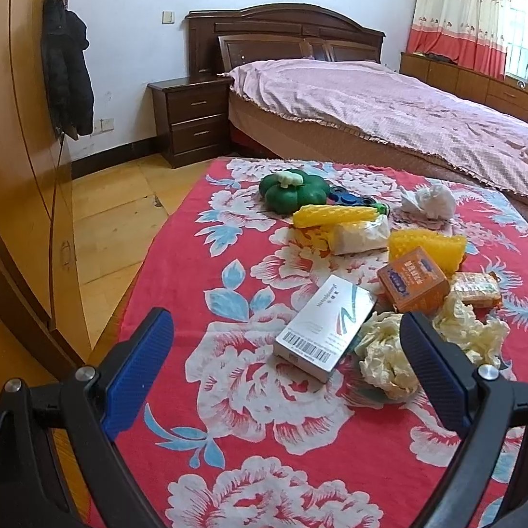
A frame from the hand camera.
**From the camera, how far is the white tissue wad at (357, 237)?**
31.0 centimetres

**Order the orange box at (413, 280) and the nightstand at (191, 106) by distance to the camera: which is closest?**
the orange box

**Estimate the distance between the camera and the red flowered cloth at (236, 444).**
15.8 centimetres

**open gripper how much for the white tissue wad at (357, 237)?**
3.2 centimetres

